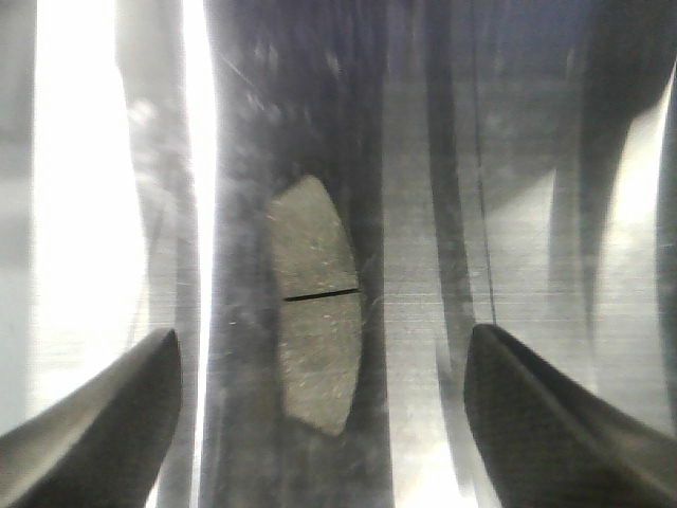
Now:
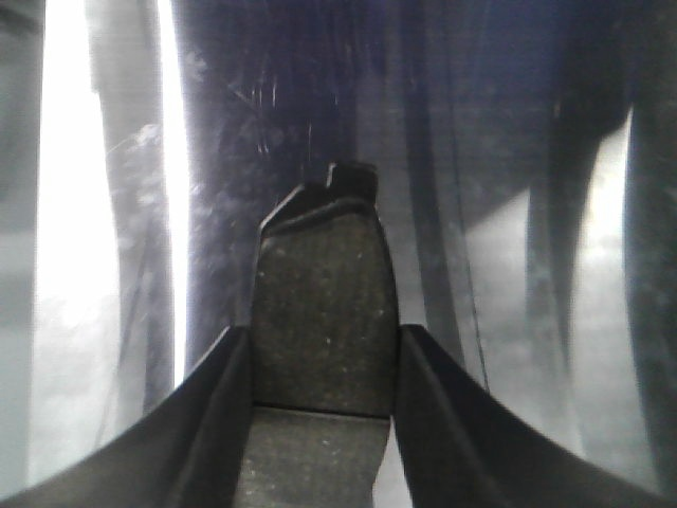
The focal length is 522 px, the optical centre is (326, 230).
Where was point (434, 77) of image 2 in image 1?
[441, 47]
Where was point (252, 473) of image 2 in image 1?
moved
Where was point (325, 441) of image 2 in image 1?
moved
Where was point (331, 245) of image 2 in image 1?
moved
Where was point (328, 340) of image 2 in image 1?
moved
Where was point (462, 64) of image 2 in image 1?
[473, 32]
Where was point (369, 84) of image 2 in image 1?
[372, 54]
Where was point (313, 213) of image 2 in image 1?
moved
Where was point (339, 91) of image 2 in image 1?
[339, 62]
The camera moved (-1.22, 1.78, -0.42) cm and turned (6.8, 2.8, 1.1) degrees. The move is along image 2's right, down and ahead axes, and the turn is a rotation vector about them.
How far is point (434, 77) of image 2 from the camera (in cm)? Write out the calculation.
Same point in image 1: (441, 47)
Lens distortion: small
With the camera's turn undone = (441, 47) rotated by (-6.8, -2.8, -1.1) degrees = (408, 114)
Disparity in y = 114 - 77 = 37 px
Pixels from centre = 114 - 230 = -116 px
Depth = (focal length · move down - pixels from centre · move ahead) / disparity = (522 · 1.78 - (-116) · (-0.42)) / 37 = (929.16 - 48.72) / 37 = 880.44 / 37 = 23.8 cm
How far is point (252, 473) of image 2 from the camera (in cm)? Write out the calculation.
Same point in image 1: it moved, so can't triangulate
Estimated depth ≈ 11.6 cm
